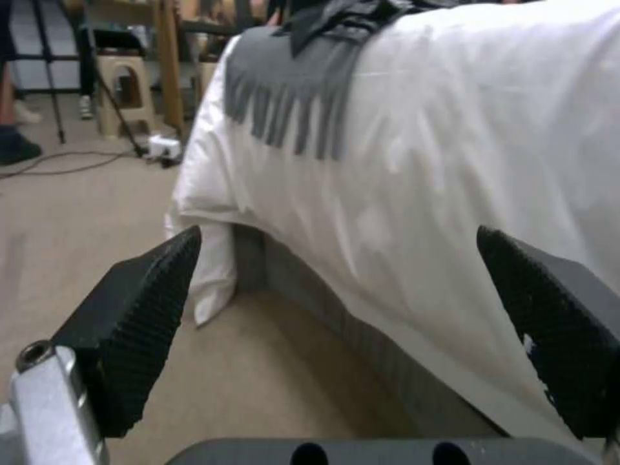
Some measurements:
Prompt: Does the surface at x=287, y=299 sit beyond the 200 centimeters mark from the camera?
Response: No

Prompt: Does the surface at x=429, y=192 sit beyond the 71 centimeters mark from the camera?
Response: No

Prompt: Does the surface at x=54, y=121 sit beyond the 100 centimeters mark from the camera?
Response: Yes

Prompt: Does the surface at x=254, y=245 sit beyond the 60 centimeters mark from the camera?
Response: Yes

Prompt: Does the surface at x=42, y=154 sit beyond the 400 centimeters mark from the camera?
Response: No

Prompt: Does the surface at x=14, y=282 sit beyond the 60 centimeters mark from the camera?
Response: Yes

